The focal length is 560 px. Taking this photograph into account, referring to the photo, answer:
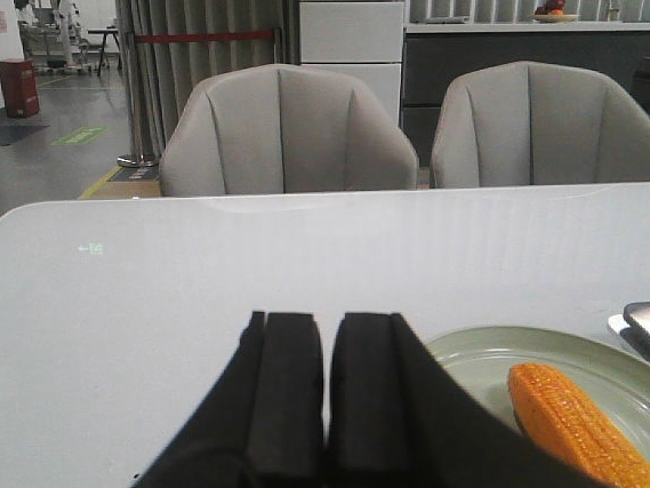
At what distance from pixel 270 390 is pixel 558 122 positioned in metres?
1.227

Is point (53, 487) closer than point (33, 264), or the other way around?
point (53, 487)

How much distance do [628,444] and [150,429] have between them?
29.6 cm

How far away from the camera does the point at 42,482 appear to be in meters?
0.349

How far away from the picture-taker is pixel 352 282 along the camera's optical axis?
590mm

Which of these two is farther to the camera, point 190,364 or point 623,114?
point 623,114

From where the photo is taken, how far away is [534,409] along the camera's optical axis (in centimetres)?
34.5

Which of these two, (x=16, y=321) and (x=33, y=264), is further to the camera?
(x=33, y=264)

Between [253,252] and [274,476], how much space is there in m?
0.601

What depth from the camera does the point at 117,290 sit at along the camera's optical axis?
1.899 feet

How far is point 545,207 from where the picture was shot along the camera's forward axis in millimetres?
803

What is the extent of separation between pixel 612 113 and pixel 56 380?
43.71 inches

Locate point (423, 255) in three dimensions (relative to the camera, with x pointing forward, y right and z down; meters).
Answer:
(0.652, 0.114, 0.013)

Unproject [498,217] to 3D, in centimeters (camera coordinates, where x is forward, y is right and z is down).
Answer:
(77.0, 23.9, -3.6)

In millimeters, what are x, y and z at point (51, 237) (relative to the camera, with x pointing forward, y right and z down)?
(716, -345, -9)

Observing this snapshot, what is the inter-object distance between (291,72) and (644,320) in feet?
2.874

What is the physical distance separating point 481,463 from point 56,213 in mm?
832

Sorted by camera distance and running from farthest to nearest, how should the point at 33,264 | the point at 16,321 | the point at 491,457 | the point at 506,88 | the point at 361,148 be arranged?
the point at 506,88 → the point at 361,148 → the point at 33,264 → the point at 16,321 → the point at 491,457

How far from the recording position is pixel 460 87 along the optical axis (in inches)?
46.00

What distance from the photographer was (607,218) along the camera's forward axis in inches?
29.96

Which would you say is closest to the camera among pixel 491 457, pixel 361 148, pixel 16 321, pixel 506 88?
pixel 491 457

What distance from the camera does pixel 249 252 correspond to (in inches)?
26.32

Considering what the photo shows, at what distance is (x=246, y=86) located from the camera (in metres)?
1.112
